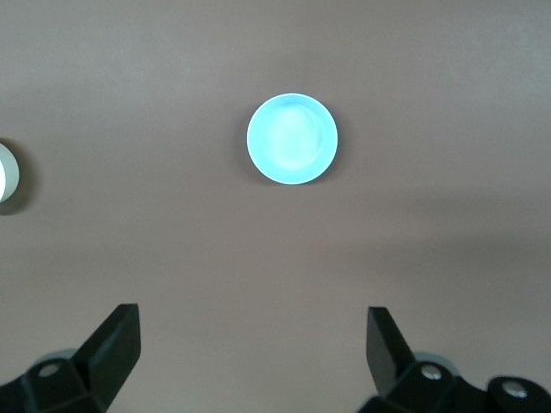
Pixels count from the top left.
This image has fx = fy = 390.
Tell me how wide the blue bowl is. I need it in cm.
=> 12.4 cm
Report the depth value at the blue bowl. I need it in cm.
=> 55.0 cm
